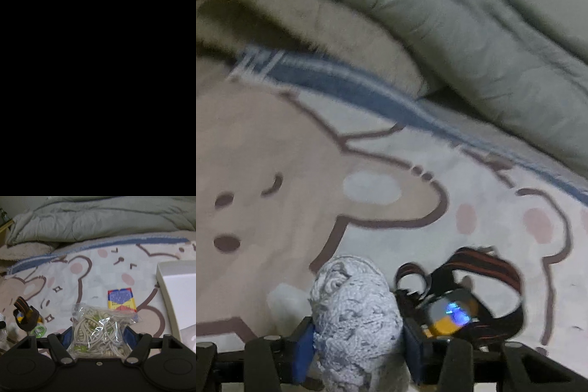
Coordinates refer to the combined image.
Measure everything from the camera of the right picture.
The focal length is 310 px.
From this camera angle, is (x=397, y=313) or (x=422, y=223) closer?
(x=397, y=313)

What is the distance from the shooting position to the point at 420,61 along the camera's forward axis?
1.719ft

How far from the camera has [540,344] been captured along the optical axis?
0.269 meters

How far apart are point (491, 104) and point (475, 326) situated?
44.1 cm

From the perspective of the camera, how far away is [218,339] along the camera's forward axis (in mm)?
184

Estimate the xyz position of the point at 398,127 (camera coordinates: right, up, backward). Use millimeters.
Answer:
(10, 96, -427)

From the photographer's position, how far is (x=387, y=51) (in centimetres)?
47.1

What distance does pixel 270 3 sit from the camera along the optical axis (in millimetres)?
395

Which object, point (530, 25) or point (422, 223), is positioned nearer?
point (422, 223)

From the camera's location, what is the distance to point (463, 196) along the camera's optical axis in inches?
14.71

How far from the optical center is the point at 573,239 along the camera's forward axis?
37.0cm

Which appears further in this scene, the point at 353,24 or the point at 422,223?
the point at 353,24

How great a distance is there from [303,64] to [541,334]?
471mm

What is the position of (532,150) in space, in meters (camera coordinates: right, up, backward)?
(0.266, 0.094, -0.554)

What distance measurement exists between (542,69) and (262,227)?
1.946 ft

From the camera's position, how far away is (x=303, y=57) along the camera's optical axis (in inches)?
17.17

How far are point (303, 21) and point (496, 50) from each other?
328 millimetres
